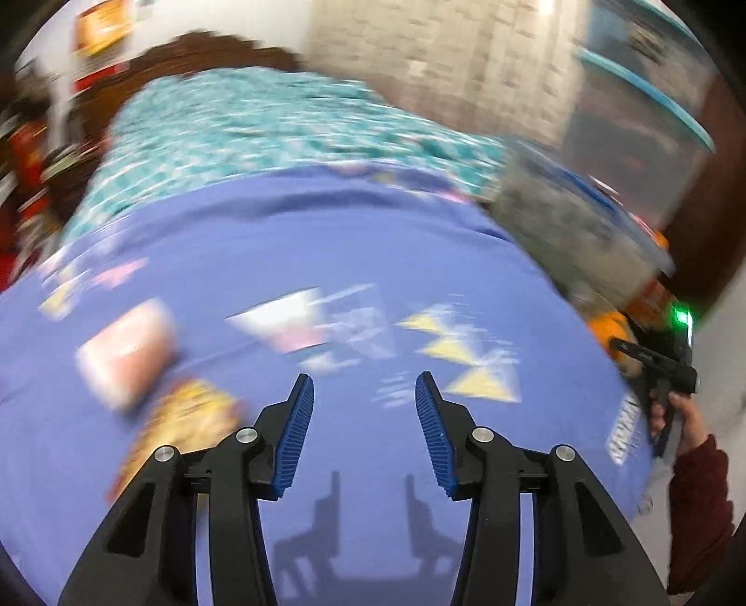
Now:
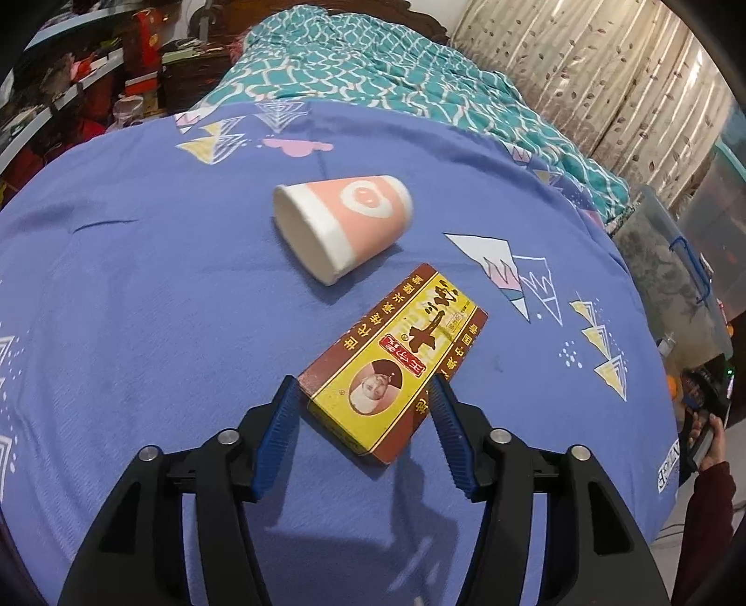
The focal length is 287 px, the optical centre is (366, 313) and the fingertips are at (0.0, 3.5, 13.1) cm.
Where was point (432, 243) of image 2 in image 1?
[218, 334]
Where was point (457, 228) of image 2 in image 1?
[248, 302]
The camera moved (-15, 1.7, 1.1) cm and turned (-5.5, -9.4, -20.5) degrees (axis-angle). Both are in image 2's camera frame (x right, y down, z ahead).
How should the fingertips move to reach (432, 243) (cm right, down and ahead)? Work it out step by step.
Same point in image 1: (218, 334)
Lens distortion: too large to triangulate
Depth ~ 25.0 cm
Right of the camera ~ 6.1 cm
Down from the camera ~ -6.3 cm
Offset = (right, down, depth) - fingertips = (6.1, -6.3, 25.0) - (0.0, 3.5, 13.1) = (6.1, -9.8, 11.9) cm
Is that point where the fingertips would close? no
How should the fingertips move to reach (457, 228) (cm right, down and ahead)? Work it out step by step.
Same point in image 1: (248, 302)
Lens distortion: too large to triangulate
Depth ~ 27.6 cm
Right of the camera ~ 9.4 cm
Down from the camera ~ -8.8 cm
Offset = (right, down, depth) - fingertips = (9.4, -8.8, 27.6) - (0.0, 3.5, 13.1) = (9.4, -12.3, 14.5) cm
Is that point where the fingertips would close? no
